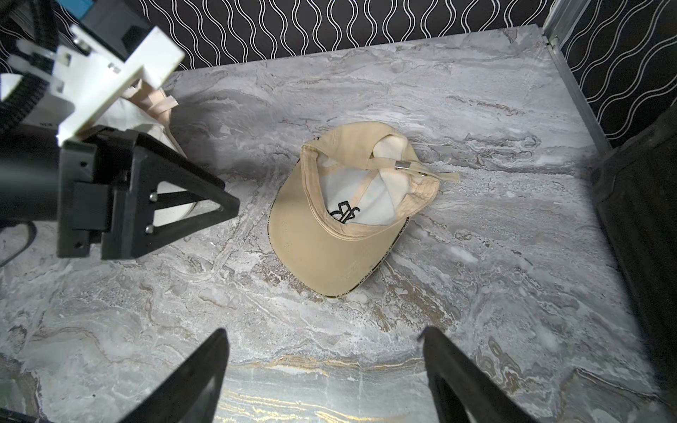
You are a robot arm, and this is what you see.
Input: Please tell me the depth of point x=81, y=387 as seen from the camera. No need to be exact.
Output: 33 cm or so.
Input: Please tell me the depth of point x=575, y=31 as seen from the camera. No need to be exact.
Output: 41 cm or so.
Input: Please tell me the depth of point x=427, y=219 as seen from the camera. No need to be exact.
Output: 35 cm or so.
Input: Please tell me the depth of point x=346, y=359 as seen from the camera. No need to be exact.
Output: 29 cm or so.
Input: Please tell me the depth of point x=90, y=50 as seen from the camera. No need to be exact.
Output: 16 cm or so.
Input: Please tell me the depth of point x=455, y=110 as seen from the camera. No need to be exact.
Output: 43 cm or so.
